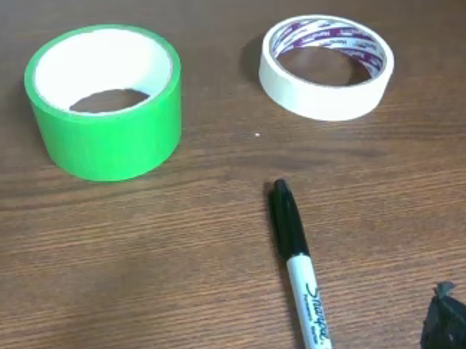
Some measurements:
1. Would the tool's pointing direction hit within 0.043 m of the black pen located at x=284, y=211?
No
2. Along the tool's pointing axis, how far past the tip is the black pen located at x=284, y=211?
Approximately 0.144 m
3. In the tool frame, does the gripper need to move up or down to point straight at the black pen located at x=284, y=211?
Down
